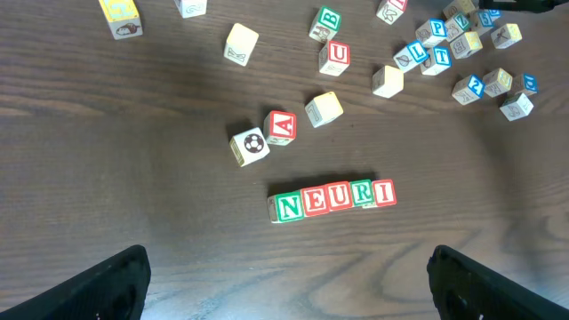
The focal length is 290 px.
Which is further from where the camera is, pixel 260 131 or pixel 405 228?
pixel 405 228

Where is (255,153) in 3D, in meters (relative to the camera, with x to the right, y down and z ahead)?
(-0.032, -0.008, 0.302)

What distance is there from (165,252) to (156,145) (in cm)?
10.9

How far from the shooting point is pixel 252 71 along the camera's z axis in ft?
1.16

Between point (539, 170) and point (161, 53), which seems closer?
point (161, 53)

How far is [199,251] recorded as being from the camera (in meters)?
0.29

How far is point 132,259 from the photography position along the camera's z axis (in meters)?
0.09

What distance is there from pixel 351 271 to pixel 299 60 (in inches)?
10.78

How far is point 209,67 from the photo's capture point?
337 millimetres

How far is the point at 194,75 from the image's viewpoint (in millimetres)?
329

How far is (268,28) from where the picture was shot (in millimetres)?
375

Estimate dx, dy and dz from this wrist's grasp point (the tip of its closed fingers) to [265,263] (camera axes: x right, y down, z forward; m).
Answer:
(-0.022, 0.077, 0.215)

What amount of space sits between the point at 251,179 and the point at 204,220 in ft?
0.22

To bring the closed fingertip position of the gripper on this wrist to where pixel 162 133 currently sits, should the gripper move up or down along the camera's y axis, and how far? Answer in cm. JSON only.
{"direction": "up", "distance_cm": 6.2}

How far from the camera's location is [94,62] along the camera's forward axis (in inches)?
11.70

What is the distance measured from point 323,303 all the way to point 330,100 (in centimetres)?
23.4

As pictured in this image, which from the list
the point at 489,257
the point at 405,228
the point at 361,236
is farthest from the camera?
the point at 489,257

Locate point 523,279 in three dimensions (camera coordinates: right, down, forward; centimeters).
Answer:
(35.3, 17.7, 42.7)

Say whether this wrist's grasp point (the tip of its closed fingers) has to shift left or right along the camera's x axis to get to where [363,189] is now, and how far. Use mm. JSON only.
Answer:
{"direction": "right", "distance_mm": 90}

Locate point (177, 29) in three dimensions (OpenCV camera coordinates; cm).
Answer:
(-12.8, -15.3, 33.5)

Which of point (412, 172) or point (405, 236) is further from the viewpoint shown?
point (412, 172)

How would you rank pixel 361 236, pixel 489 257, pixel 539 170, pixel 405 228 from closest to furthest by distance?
pixel 361 236, pixel 405 228, pixel 489 257, pixel 539 170

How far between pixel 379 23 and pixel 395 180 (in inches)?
9.62

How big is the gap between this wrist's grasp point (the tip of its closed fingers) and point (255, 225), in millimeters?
226

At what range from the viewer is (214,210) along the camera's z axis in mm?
306

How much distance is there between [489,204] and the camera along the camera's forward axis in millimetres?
437

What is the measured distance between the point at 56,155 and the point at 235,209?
177 millimetres
